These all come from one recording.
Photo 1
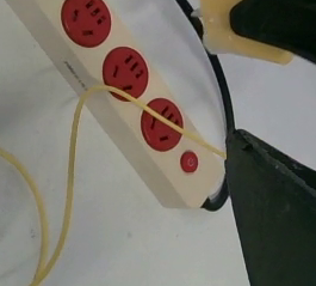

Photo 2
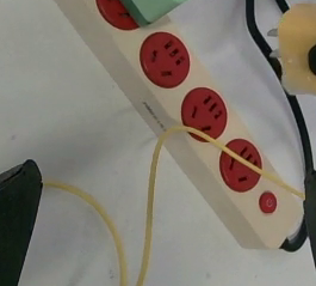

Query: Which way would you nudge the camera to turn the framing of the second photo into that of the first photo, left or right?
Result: Right.
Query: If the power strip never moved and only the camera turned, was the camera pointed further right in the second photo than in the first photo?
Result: No.
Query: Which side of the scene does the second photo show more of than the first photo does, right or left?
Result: Left.
